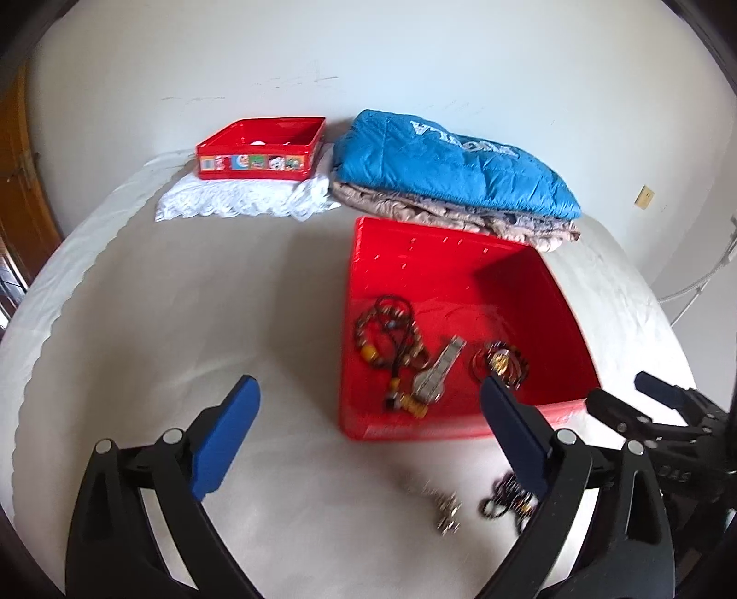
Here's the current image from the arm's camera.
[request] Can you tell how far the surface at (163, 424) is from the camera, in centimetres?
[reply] about 19.2 centimetres
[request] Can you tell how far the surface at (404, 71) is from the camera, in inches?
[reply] about 19.2 inches
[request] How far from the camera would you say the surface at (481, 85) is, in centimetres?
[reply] about 49.4 centimetres
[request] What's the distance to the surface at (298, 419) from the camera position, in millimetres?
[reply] about 225 millimetres
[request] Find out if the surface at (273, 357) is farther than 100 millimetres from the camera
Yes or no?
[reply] yes
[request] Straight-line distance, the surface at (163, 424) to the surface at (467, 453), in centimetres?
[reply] about 28.3 centimetres
